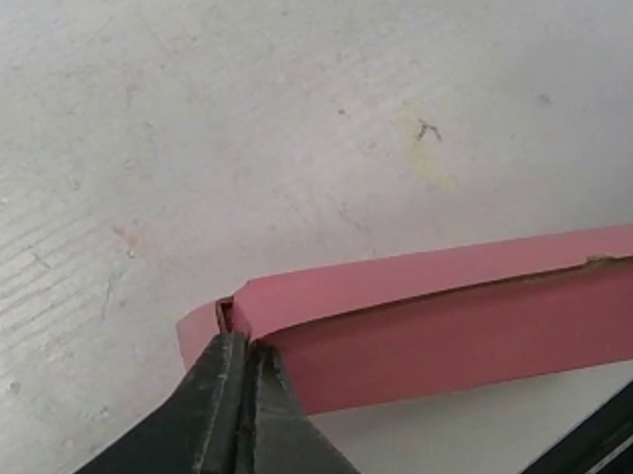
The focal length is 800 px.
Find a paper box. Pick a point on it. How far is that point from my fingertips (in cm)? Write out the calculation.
Where the fingertips would meet: pixel (245, 361), depth ≈ 14.9 cm
Paper box: pixel (519, 329), depth ≈ 15.8 cm
Ahead = object depth − fingertip depth = 15.8 − 14.9 = 0.9 cm
Right of the fingertips ≈ 5.4 cm
Down from the fingertips ≈ -0.5 cm
Distance = √(ahead² + right² + down²) = √(0.9² + 5.4² + (-0.5)²) = 5.5 cm
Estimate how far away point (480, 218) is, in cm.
25.1
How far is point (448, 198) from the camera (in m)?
0.250
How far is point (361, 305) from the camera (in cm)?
14.5
